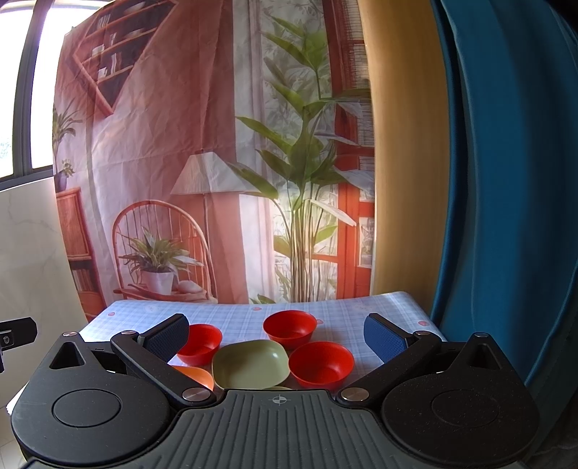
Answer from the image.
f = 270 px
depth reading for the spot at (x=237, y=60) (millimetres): 653
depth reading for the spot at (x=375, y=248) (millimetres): 778
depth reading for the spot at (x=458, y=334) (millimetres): 479
